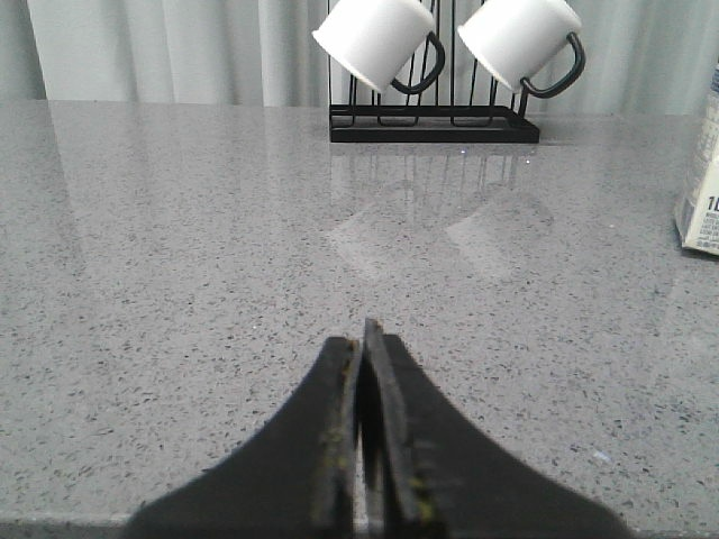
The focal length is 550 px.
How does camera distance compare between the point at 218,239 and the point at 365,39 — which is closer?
the point at 218,239

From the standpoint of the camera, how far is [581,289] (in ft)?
1.02

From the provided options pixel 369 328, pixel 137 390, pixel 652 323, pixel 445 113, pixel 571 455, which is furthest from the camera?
pixel 445 113

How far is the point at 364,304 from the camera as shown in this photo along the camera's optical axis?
29.0 centimetres

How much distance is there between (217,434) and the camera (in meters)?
0.21

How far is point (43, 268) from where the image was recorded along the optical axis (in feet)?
1.05

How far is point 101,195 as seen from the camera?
16.89 inches

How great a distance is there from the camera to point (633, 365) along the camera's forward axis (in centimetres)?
24.8

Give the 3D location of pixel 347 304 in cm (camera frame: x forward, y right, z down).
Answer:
(29.0, -0.7, 3.2)

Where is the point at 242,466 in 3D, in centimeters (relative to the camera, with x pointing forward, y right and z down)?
(6.7, -1.4, 2.7)

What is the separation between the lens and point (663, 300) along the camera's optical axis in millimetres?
300

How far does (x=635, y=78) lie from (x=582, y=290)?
56.4cm

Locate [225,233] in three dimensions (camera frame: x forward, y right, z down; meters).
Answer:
(0.372, -0.091, -0.008)

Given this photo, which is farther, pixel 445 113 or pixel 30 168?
pixel 445 113

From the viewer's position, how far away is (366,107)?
683mm

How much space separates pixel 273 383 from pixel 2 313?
15.1cm

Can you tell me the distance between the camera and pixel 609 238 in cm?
37.3

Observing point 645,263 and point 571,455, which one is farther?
point 645,263

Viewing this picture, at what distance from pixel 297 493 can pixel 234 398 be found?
0.17m

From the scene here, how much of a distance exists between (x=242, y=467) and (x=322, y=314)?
21.4 centimetres

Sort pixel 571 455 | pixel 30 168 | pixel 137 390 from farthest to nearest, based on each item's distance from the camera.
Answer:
pixel 30 168 → pixel 137 390 → pixel 571 455

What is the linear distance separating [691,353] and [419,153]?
343mm

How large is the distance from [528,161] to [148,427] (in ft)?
1.44
